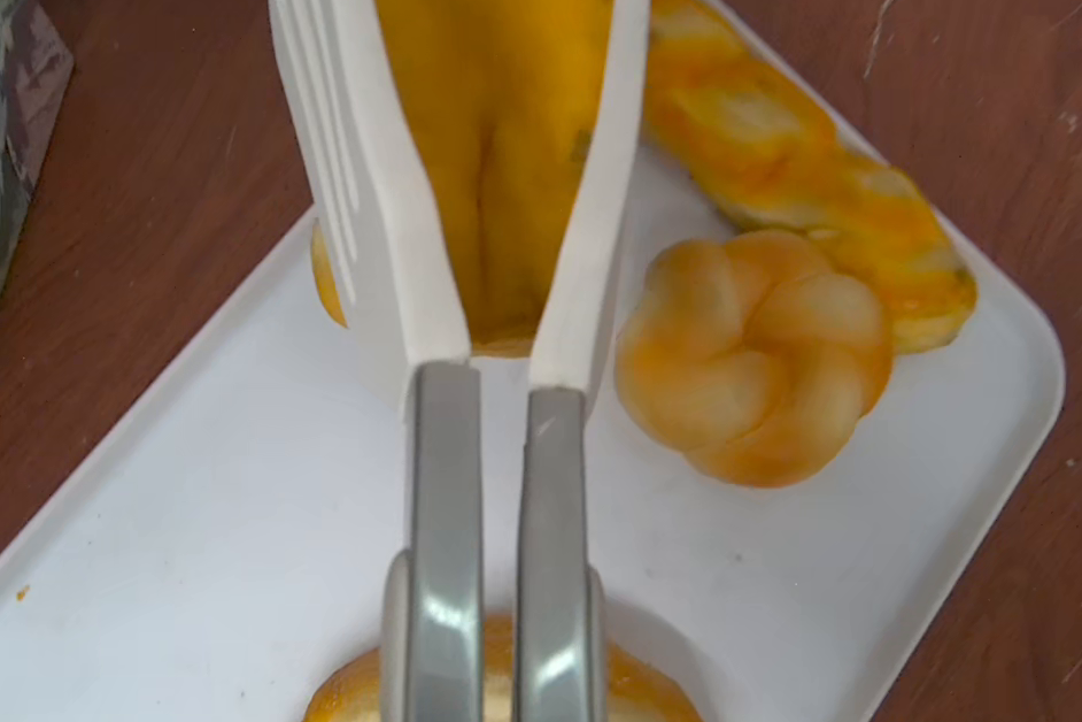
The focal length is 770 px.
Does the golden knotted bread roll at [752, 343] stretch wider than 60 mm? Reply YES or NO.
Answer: YES
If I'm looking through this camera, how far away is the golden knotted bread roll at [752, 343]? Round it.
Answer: Roughly 27 cm
